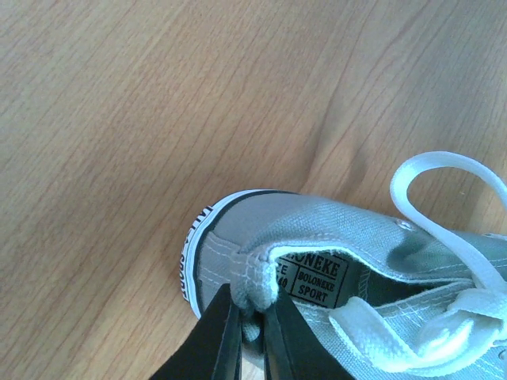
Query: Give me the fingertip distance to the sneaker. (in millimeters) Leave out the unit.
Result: 66
